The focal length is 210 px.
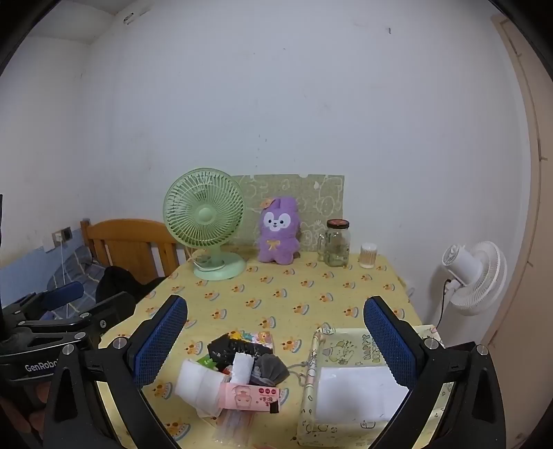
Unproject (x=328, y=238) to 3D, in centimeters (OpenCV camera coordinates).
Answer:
(16.7, 0.5, 64.6)

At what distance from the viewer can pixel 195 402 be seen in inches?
8.69

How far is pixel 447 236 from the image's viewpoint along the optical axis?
653 mm

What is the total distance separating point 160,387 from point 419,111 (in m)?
1.046

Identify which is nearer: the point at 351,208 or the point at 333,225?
the point at 333,225

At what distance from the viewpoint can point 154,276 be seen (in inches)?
37.94

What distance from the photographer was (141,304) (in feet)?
1.553

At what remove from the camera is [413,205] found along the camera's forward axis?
2.141 feet

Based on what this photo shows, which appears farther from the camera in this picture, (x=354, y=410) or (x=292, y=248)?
(x=292, y=248)

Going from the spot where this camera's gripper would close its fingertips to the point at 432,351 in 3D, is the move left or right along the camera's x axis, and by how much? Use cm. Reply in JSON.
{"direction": "right", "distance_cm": 5.6}

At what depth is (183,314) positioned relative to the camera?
0.097 metres

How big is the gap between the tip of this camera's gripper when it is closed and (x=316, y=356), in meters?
0.162

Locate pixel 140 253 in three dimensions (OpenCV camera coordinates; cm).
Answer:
(-68.3, 8.4, 92.6)

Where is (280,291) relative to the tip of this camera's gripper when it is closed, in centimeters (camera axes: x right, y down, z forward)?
(1.3, 10.7, 41.8)

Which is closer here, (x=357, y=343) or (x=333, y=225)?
(x=357, y=343)

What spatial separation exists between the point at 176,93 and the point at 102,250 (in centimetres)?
100.7

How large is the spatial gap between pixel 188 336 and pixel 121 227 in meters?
0.845

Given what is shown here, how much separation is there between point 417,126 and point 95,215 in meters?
1.669

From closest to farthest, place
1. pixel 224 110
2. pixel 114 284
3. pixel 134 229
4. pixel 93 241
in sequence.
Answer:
pixel 224 110 → pixel 114 284 → pixel 134 229 → pixel 93 241

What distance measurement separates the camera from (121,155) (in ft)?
2.614

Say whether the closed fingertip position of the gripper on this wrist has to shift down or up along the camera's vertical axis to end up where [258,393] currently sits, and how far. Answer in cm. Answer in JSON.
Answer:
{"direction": "down", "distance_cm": 18.3}

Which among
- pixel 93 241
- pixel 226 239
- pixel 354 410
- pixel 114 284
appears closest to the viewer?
pixel 354 410

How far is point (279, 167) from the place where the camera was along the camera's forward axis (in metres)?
0.707

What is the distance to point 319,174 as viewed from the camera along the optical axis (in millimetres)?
689

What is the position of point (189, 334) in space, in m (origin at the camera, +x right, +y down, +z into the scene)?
(-0.181, 0.206, 0.392)

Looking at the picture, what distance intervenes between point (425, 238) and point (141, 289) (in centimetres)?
133.3

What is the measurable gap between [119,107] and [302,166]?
982 millimetres
